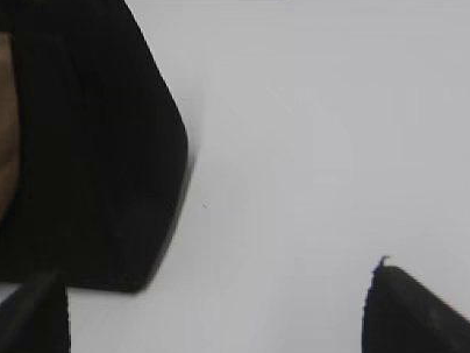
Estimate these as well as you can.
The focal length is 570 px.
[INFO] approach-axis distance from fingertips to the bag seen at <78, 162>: 21.4 centimetres
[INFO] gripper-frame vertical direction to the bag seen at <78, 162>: Down
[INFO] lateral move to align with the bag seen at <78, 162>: Left by 7.7 centimetres
